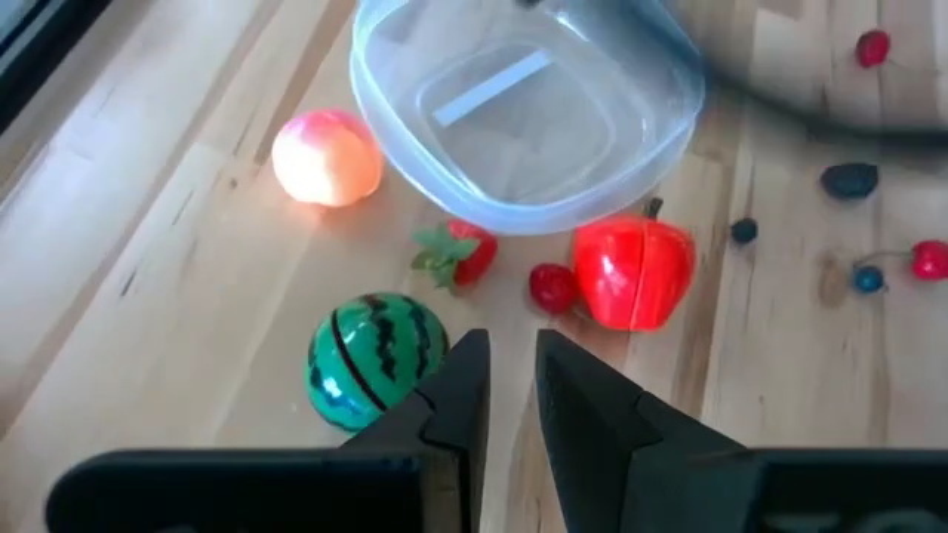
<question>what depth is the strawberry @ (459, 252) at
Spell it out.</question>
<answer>nine inches</answer>
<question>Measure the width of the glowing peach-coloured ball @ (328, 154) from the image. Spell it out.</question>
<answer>two inches</answer>
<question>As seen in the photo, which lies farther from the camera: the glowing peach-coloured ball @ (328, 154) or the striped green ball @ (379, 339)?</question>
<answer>the glowing peach-coloured ball</answer>
